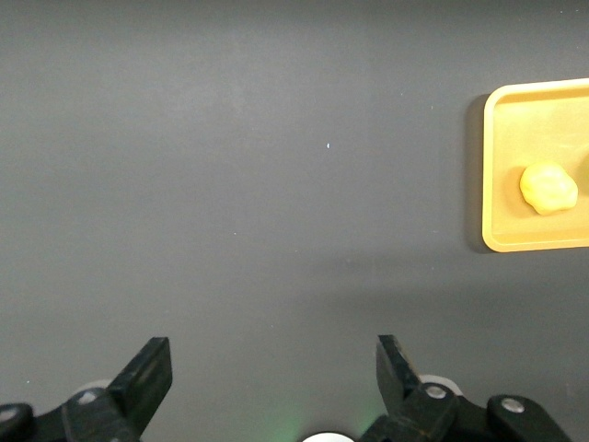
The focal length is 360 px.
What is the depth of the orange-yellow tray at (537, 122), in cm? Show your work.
True size ≈ 26.2 cm
Edge pixels: (535, 83), (535, 249)
Size in the image = 249 - 83 = 166 px
Distance from the camera = focal length * true size / size in the image = 360 * 26.2 / 166 = 56.8 cm
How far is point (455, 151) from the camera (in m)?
0.586
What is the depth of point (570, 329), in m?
0.635
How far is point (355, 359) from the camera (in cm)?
65.8
